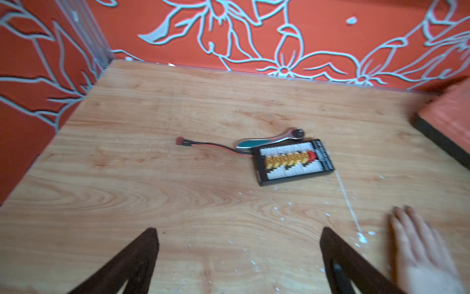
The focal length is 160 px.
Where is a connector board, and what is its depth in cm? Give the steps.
Location: (286, 162)
Edges: (255, 167), (327, 154)
Span in the image = sqrt((327 - 255)^2 + (167 - 154)^2) = 73 px
Actual span ≈ 14.1 cm
Distance from the camera = focal length * actual span / span in the image = 160 * 14.1 / 73 = 30.9 cm
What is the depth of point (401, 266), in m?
0.240
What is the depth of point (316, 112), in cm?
39.8
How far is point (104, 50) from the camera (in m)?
0.440
